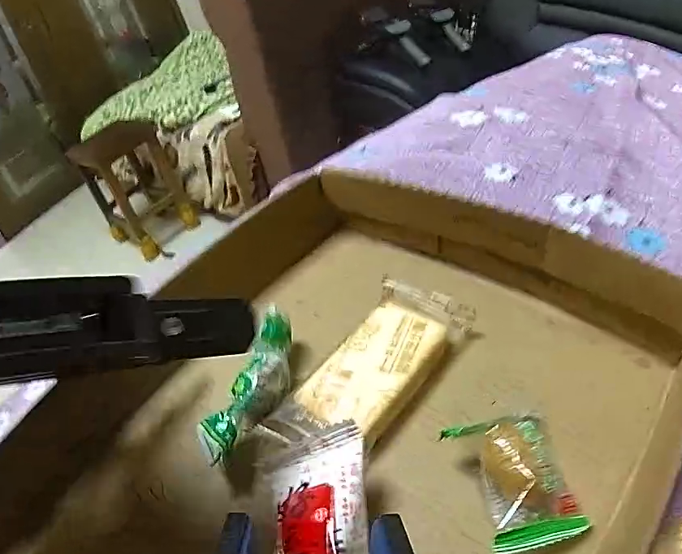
Find the depth of the spot at [490, 181]. 29.3 cm.
Find the depth of the spot at [317, 400]. 18.0 cm.
Find the depth of the spot at [328, 422]. 17.0 cm.
Find the depth of the spot at [519, 354]. 19.5 cm.
Find the depth of the spot at [481, 522]. 14.5 cm.
Find the depth of the spot at [423, 494]. 15.6 cm.
